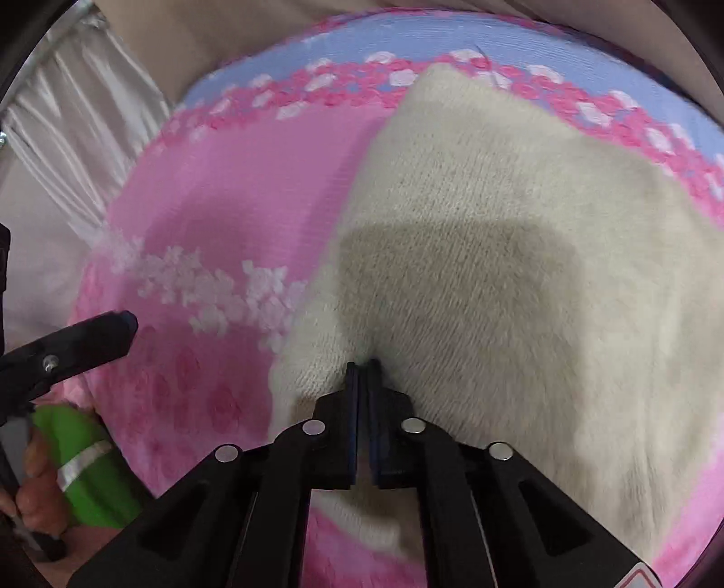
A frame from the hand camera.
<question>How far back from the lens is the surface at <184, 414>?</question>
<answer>16.8 cm</answer>
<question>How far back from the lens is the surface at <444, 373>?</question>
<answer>9.9 cm</answer>
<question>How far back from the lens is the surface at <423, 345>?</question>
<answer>10.4 cm</answer>
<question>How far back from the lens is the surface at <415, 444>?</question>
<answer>7.2 cm</answer>
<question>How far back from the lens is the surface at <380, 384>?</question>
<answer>9.8 cm</answer>
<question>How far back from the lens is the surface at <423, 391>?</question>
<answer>10.1 cm</answer>
